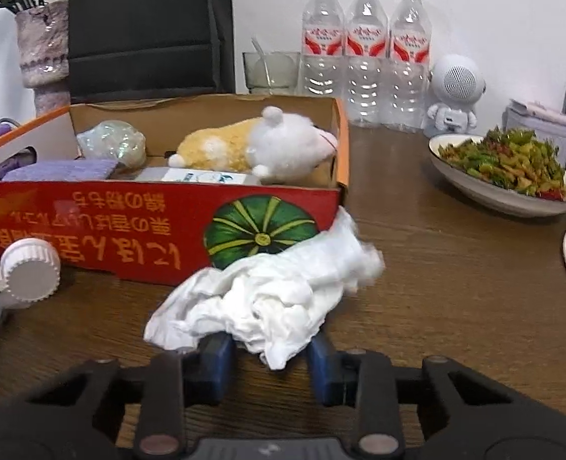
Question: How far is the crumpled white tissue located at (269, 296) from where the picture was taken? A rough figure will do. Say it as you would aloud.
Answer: One hundred thirty-eight millimetres

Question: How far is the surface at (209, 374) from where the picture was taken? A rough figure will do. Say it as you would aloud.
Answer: Ninety-five millimetres

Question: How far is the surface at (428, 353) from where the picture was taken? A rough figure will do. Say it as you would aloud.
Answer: One hundred seventy-seven millimetres

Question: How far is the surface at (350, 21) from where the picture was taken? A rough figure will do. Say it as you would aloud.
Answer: Four hundred eighty millimetres

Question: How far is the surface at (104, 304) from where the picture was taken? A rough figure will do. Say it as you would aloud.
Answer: Two hundred four millimetres

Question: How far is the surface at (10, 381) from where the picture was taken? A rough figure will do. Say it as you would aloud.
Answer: One hundred forty-six millimetres

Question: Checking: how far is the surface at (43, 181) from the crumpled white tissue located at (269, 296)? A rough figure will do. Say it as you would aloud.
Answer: One hundred fifty-four millimetres

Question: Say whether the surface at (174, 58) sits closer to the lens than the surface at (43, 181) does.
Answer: No

